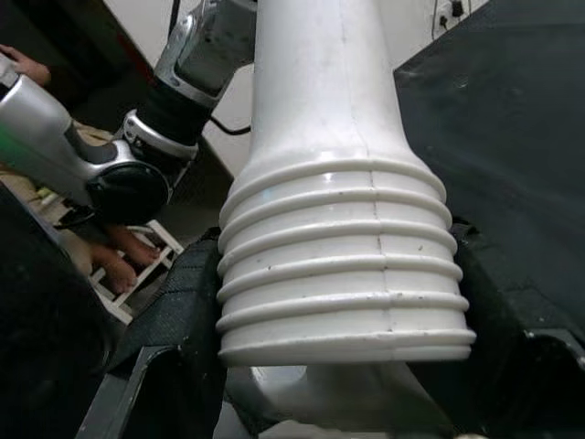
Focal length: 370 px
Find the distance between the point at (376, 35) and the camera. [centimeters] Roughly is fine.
About 8cm.
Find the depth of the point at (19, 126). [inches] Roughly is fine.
The point at (19, 126) sits about 11in away.
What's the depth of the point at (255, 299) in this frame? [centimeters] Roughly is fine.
Roughly 6cm from the viewpoint.
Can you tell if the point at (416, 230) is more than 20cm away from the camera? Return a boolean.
False
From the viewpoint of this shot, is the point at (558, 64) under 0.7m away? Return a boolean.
True
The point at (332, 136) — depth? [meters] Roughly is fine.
The point at (332, 136) sits about 0.07m away.
